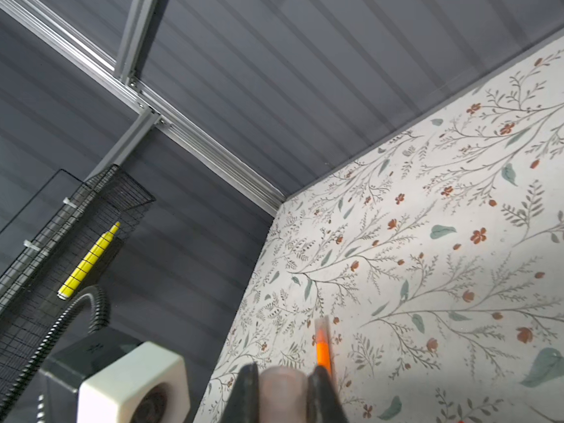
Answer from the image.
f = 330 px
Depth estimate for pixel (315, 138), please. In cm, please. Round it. 70
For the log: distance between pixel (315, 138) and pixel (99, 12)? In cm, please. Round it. 49
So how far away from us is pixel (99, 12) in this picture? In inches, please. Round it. 25
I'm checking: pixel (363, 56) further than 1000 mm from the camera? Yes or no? No.
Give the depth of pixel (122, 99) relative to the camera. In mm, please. 743
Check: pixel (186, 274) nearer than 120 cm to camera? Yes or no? Yes.
